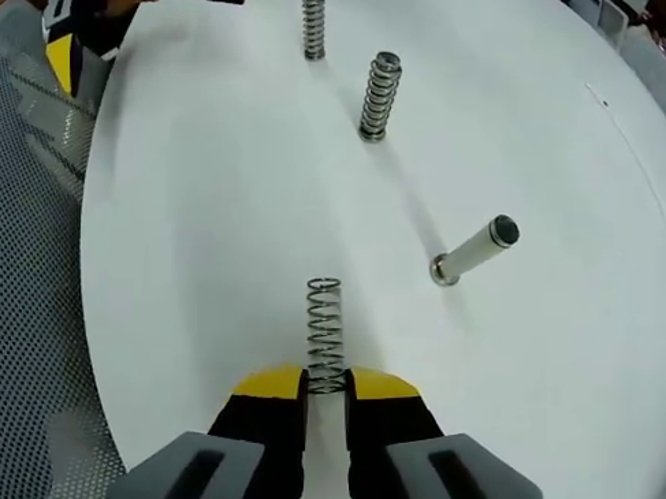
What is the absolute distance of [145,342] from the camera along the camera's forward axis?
0.119m

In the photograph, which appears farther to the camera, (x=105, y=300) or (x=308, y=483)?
(x=105, y=300)

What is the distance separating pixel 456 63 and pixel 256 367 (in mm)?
271

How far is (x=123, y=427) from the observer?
0.101 meters

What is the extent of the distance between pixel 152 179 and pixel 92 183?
5.8 cm

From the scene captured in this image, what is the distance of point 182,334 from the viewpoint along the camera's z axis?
0.399ft

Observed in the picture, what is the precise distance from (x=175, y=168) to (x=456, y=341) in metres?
0.182

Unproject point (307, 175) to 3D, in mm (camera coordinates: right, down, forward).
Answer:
(-14, -40, 153)

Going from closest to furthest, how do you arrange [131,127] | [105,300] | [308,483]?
[308,483] < [105,300] < [131,127]

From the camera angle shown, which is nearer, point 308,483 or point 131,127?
point 308,483

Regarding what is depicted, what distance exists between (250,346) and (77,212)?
0.187 metres

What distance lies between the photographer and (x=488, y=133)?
0.566ft

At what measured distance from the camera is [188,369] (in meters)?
0.116

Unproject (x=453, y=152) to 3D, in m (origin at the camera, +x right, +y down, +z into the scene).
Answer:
(0.076, -0.060, 0.163)

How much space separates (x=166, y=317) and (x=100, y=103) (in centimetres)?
23.6

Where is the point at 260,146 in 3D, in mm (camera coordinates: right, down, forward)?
(-42, -60, 158)

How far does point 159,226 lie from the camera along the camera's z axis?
0.139 meters

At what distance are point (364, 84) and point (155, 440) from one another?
253mm

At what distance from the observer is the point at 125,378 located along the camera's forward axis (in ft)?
0.364

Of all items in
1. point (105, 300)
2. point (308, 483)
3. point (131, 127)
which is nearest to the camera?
point (308, 483)

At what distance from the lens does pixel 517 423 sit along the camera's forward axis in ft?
0.365

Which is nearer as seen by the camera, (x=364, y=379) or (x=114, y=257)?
(x=364, y=379)

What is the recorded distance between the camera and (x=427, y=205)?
0.491 ft
